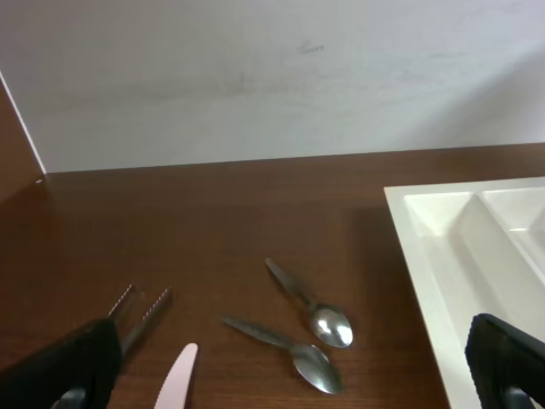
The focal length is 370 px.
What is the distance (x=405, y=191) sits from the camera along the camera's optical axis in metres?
0.381

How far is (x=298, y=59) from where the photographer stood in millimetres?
546

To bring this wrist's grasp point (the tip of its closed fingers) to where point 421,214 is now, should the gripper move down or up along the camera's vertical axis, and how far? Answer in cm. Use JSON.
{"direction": "up", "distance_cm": 2.4}

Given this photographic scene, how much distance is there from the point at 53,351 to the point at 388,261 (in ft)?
1.085

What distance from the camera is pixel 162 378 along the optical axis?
285 mm

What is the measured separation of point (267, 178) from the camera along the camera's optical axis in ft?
1.861

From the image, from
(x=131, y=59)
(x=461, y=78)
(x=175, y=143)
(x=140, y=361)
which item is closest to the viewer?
(x=140, y=361)

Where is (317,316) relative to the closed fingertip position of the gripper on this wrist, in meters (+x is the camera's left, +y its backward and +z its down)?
(-0.032, -0.205, 0.058)

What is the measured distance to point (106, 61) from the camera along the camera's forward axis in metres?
0.586

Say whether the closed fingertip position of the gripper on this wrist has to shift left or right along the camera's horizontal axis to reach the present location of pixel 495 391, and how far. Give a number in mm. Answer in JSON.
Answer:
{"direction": "right", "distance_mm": 46}

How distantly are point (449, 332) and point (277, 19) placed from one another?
1.529 feet

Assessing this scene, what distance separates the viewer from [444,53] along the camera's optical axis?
1.679 feet

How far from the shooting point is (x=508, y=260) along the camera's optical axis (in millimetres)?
294

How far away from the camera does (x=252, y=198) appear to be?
518mm

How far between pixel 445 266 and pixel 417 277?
0.092 m

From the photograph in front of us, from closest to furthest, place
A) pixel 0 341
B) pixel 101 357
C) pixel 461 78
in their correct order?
pixel 101 357
pixel 0 341
pixel 461 78

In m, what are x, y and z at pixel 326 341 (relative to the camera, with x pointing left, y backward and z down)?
(-0.043, -0.290, 0.109)

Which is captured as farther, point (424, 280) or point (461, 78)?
point (461, 78)

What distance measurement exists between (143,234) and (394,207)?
1.004 ft

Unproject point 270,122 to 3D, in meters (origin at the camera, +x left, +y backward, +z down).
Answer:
(0.002, -0.598, -0.133)

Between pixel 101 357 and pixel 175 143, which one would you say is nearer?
pixel 101 357

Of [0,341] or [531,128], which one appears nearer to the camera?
[0,341]

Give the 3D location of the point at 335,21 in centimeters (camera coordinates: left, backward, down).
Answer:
(-8.9, -51.3, -25.9)

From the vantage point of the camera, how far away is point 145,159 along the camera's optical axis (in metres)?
0.663

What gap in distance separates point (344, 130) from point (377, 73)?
98 mm

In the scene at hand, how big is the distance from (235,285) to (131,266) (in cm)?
13.1

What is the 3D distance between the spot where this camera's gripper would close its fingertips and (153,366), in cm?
24.3
